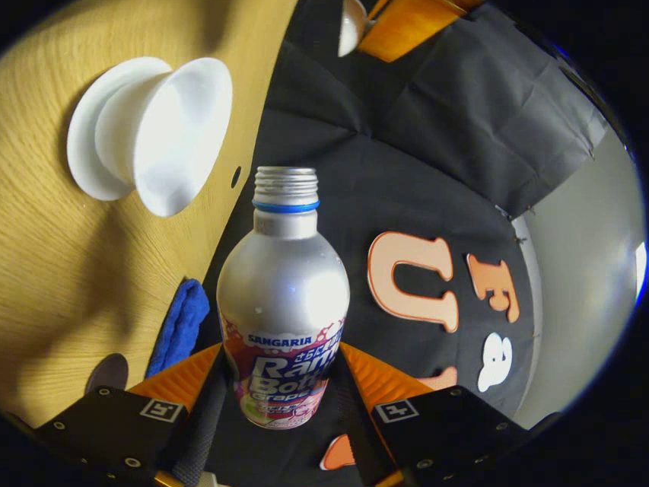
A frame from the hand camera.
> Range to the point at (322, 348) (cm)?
Estimated at 9.4 centimeters.
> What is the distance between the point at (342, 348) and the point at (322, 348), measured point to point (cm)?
Close to 3.9 centimeters.
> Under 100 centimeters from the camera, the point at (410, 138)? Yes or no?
Yes.
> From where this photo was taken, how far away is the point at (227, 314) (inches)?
The depth is 3.4 inches.
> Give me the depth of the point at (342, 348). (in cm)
Around 12.7 centimeters.
